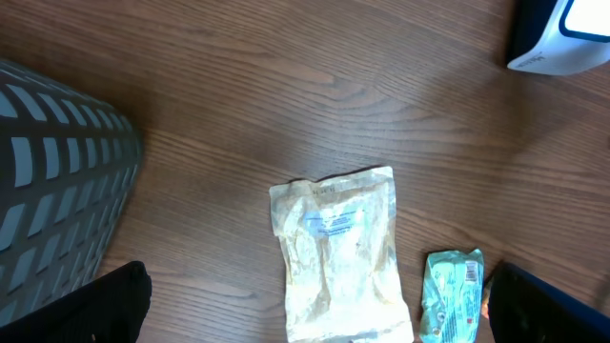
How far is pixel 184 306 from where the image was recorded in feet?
1.272

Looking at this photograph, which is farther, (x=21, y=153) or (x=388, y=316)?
(x=388, y=316)

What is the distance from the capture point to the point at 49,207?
181 millimetres

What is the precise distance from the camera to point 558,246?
1.367 feet

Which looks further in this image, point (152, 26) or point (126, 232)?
point (126, 232)

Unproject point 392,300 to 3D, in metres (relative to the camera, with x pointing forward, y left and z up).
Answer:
(0.383, -0.106, -0.159)

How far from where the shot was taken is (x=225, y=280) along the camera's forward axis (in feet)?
1.270

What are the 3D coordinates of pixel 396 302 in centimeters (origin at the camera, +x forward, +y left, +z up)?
(38.5, -11.1, -16.2)

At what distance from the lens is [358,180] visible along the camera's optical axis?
1.208 ft

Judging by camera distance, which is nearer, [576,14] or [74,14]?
[576,14]

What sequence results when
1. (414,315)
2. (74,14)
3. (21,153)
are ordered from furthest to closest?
(414,315)
(74,14)
(21,153)

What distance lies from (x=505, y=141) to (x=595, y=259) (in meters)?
0.219

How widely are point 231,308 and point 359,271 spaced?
170 millimetres

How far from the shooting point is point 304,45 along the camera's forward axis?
35.7cm

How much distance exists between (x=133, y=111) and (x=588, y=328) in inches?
15.71

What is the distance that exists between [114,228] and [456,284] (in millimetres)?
423

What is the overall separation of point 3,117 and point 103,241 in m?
0.213

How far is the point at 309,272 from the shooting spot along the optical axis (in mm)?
370

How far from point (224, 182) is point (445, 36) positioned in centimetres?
31.7

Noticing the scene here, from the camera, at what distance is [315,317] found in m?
0.382

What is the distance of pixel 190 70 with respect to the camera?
0.351 metres

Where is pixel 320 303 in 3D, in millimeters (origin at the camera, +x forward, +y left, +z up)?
(376, -17, -160)

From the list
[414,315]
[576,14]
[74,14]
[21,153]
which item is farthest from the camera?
[414,315]
